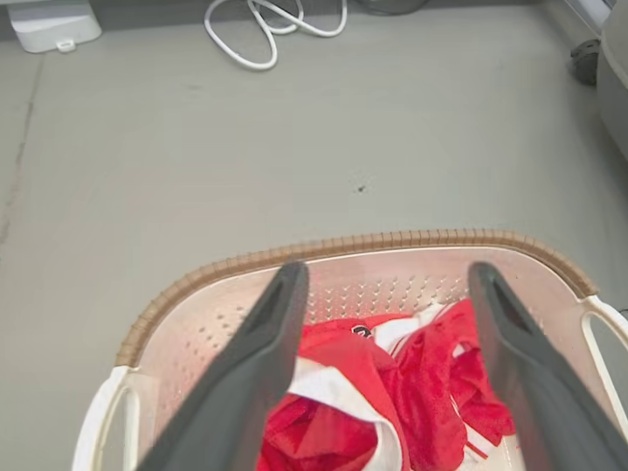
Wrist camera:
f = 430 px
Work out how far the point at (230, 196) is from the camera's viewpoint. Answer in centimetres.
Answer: 48.4 centimetres.
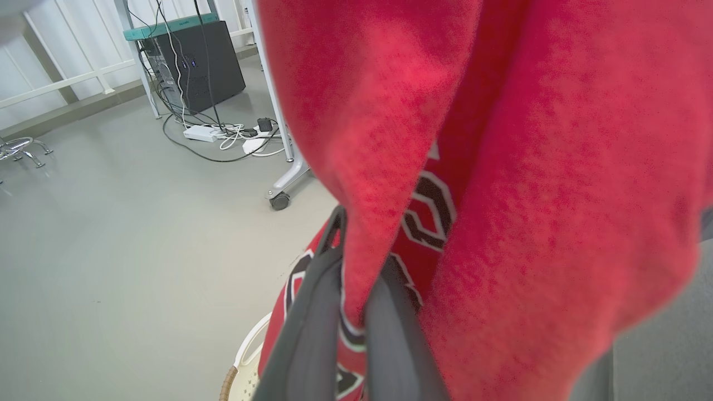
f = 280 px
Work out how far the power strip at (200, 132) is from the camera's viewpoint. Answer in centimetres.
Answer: 139.3 centimetres.
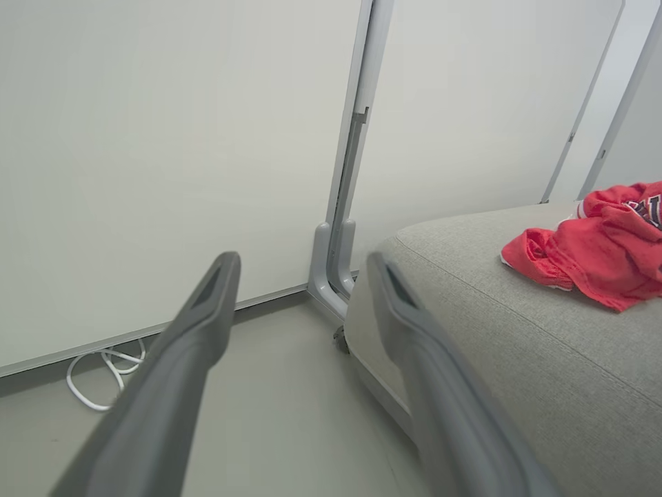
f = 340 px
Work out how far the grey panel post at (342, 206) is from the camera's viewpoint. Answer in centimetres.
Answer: 80.1 centimetres.
